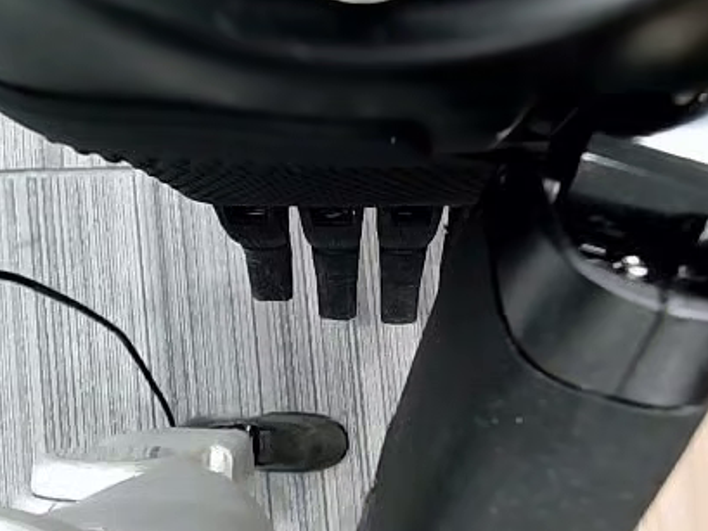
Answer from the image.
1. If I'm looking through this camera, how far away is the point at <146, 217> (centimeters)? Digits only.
59.2
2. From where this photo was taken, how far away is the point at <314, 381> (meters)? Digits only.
0.580
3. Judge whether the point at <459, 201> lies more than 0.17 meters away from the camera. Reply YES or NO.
NO
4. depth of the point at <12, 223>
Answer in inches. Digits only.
22.9
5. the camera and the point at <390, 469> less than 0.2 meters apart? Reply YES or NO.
YES
